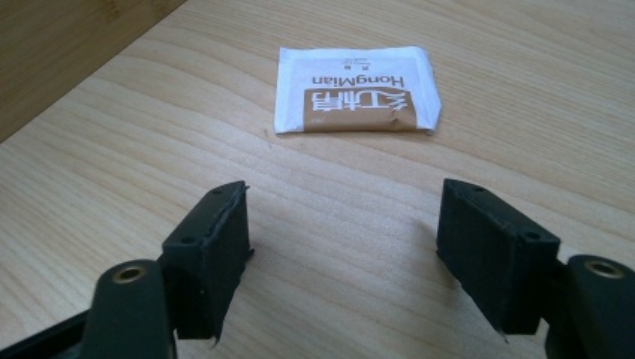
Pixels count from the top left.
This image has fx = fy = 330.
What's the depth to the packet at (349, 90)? ~13.4 cm
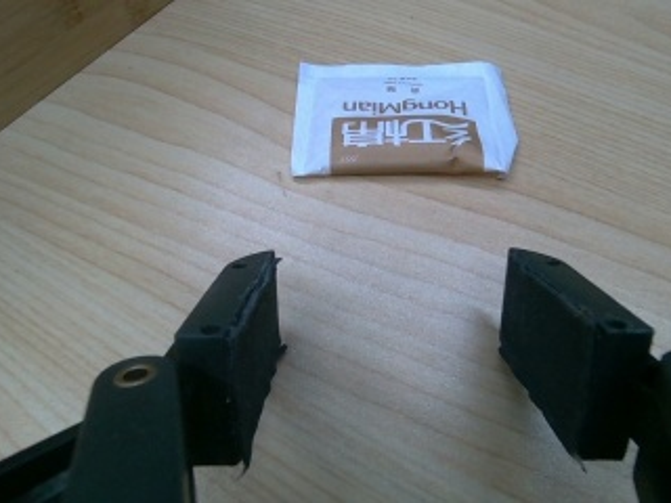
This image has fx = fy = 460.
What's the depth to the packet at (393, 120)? ~13.8 cm
